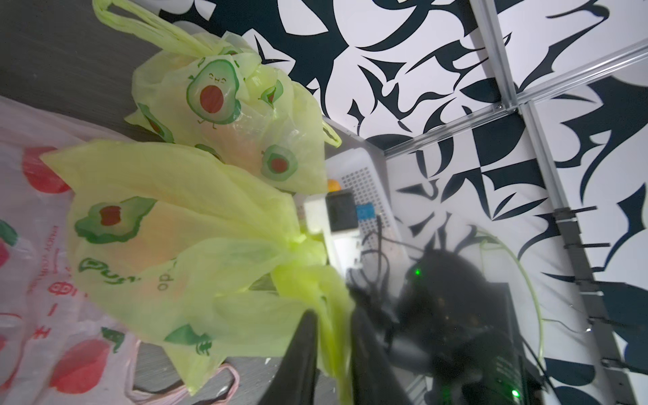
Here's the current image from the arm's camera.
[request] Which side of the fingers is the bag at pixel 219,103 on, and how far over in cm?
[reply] 11.7 cm left
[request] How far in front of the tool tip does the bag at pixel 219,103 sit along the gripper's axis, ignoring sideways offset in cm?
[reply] 19.2 cm
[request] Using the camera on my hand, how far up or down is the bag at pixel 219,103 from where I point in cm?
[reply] 6.1 cm up
